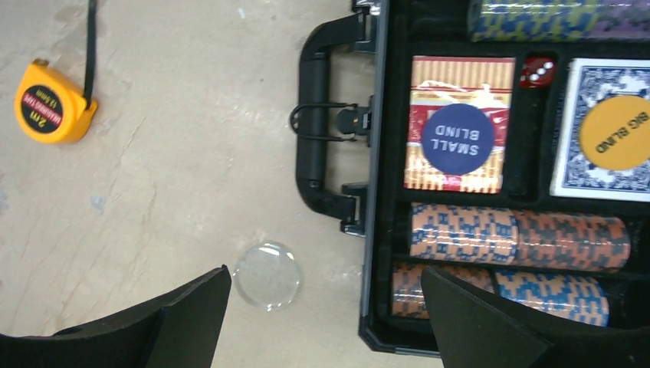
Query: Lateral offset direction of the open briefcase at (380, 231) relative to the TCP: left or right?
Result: right
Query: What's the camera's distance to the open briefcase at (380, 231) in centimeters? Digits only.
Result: 23.2
